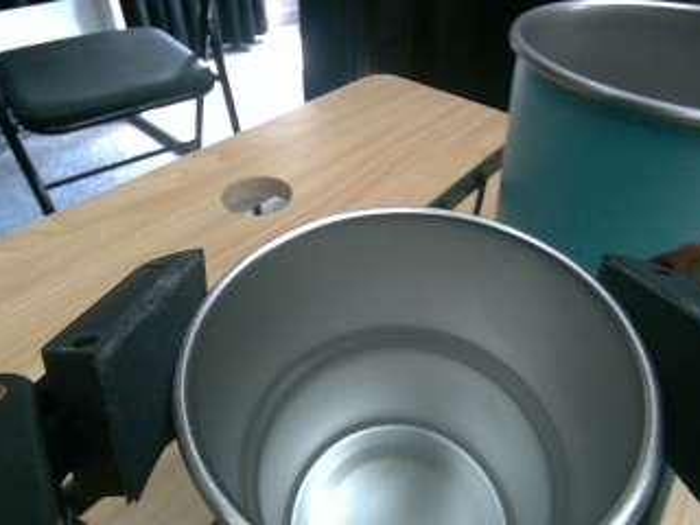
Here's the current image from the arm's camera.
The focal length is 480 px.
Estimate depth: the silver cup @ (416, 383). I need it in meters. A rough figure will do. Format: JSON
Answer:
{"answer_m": 0.11}
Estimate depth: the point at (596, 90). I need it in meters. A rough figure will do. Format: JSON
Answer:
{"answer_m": 0.10}
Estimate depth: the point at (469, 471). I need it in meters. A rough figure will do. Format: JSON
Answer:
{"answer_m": 0.11}
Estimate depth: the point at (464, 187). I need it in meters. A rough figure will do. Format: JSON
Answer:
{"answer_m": 0.18}
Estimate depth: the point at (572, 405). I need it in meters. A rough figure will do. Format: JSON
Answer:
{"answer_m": 0.09}
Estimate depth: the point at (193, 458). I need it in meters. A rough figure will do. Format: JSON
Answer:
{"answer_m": 0.06}
